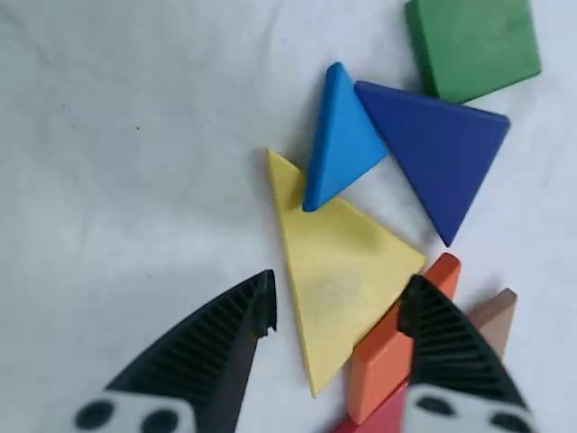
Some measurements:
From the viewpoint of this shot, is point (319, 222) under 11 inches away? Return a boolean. True
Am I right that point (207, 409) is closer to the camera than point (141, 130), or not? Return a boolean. True
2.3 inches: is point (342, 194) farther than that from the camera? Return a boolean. True
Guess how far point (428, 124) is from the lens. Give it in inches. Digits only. 5.0
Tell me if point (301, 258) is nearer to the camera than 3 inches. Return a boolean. False
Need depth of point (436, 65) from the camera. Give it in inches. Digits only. 4.9
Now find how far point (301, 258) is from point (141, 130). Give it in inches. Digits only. 2.6
